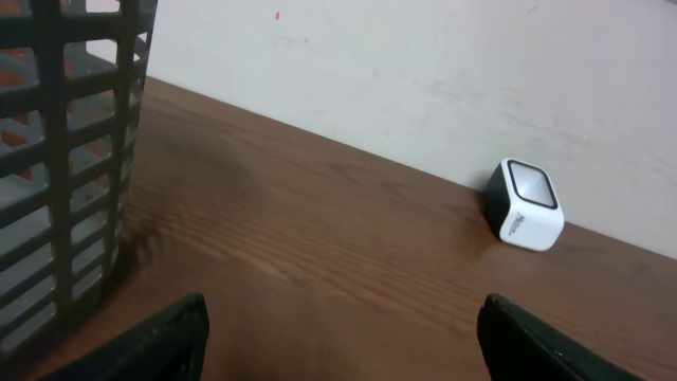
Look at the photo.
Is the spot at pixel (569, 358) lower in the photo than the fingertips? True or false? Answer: True.
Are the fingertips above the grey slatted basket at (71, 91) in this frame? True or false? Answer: False.
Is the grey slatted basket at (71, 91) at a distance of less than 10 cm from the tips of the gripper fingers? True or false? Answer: False.
